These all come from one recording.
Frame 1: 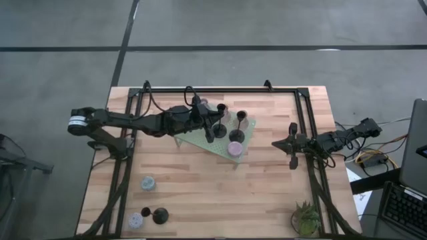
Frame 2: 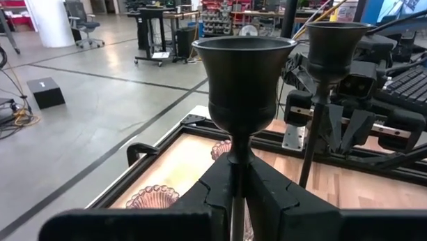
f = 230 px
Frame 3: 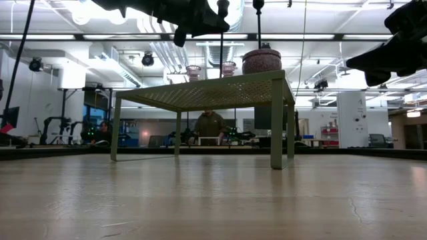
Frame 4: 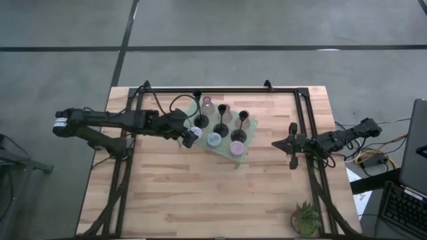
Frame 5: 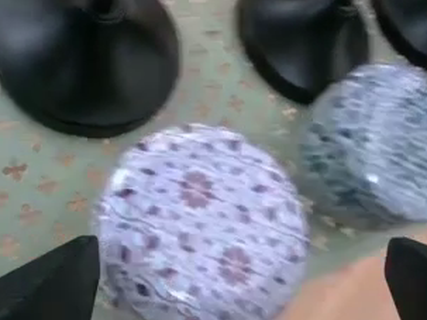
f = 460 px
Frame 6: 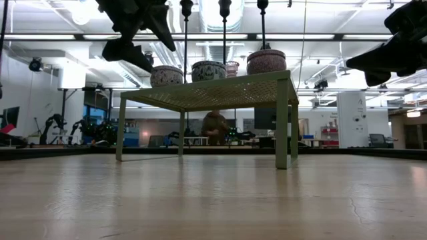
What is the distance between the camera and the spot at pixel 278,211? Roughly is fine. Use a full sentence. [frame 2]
Relative to the camera, the spot at pixel 278,211 sits at a depth of 6 cm.
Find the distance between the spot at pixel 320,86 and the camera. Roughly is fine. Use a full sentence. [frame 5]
The spot at pixel 320,86 lies at roughly 21 cm from the camera.
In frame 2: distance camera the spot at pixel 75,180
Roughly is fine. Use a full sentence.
Seen from the camera, the spot at pixel 75,180 lies at a depth of 138 cm.
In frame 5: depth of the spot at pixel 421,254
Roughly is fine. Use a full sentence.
The depth at the spot at pixel 421,254 is 9 cm.
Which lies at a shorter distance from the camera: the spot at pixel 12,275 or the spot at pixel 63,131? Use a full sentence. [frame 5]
Of the spot at pixel 63,131 and the spot at pixel 12,275, the one nearer the lens is the spot at pixel 12,275.
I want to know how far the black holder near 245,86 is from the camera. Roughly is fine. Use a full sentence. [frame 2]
The distance between the camera and the black holder near 245,86 comes out to 8 cm.
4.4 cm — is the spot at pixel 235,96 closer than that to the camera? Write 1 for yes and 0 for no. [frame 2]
0
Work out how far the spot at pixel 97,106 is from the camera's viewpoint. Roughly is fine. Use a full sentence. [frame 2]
Seen from the camera, the spot at pixel 97,106 lies at a depth of 225 cm.
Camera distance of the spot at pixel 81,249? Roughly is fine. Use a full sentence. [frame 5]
The distance from the camera to the spot at pixel 81,249 is 10 cm.
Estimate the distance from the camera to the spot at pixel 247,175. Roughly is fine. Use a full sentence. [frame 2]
In camera coordinates, the spot at pixel 247,175 has a depth of 9 cm.
